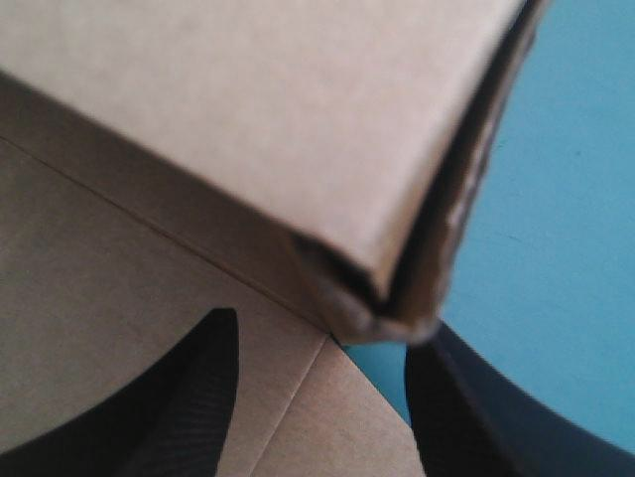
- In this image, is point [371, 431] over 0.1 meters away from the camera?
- Yep
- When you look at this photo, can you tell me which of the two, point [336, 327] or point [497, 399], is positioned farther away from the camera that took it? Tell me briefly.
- Looks like point [336, 327].
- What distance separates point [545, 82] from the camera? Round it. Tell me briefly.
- Depth: 0.24 meters.
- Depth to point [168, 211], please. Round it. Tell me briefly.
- Point [168, 211] sits about 0.24 meters away.
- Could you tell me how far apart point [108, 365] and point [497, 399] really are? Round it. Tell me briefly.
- Around 0.19 meters.
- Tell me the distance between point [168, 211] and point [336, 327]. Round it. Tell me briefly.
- ~0.10 meters
